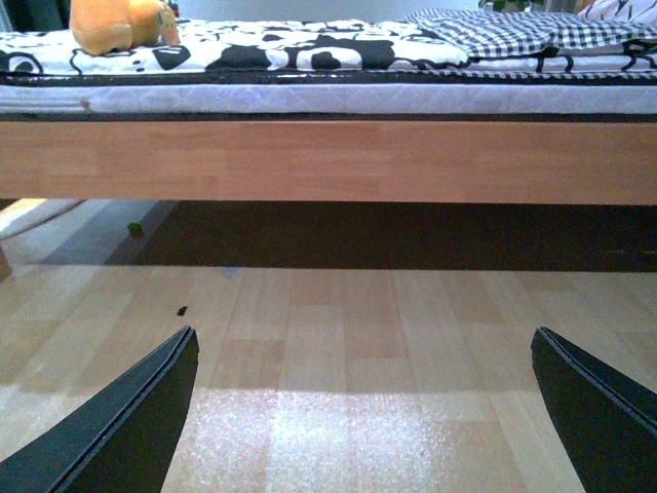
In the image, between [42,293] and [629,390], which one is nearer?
[629,390]

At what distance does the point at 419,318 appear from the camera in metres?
0.953

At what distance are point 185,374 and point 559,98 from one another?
2.988 feet

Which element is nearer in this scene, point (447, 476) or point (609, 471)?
point (609, 471)

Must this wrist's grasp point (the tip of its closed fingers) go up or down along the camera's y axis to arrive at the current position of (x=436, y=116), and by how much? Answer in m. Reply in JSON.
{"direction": "up", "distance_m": 0.290}

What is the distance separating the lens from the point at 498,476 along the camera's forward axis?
2.006 ft

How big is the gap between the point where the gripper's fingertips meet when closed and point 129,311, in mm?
1000

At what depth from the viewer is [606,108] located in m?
0.796

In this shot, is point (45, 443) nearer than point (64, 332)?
Yes

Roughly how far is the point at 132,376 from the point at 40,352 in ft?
3.200

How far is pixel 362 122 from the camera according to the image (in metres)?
0.806

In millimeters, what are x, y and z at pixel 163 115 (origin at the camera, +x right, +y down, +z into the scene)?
(-331, -273, 817)

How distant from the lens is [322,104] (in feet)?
2.636

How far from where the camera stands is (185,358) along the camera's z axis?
9.3 cm

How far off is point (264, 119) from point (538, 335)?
2.598ft

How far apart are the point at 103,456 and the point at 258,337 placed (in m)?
0.860

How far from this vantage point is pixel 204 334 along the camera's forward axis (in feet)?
2.973

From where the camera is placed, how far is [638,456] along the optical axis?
7.2 cm

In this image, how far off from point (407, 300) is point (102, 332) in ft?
2.333

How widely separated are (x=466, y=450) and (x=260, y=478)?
0.330m

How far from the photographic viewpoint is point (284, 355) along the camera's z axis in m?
0.855

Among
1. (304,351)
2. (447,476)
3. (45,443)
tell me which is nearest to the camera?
(45,443)

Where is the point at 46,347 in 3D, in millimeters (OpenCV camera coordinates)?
(-601, 206, 864)

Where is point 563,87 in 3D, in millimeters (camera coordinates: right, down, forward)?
(456, -318, 786)

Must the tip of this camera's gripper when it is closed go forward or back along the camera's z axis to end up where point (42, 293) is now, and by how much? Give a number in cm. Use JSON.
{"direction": "forward", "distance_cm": 92.8}

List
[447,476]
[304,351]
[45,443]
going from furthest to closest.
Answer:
[304,351] > [447,476] > [45,443]

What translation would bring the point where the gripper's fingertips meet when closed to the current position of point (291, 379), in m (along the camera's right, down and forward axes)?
(-0.081, 0.229, 0.700)
